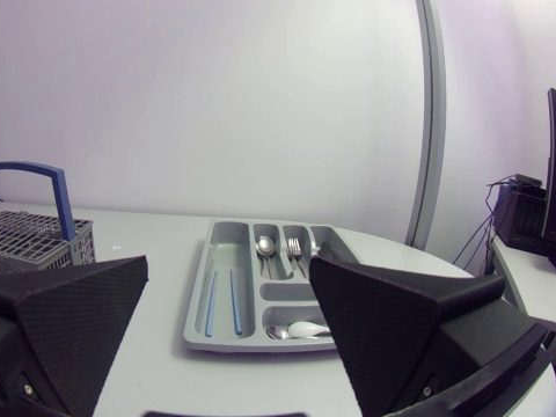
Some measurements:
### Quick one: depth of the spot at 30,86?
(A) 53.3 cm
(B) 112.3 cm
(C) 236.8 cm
A

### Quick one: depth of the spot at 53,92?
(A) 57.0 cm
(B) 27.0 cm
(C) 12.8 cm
A

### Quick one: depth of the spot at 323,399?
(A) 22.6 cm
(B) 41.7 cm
A

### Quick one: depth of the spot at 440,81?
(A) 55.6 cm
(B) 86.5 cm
A

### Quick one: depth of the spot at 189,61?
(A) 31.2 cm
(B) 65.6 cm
B

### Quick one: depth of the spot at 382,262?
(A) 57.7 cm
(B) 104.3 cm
A

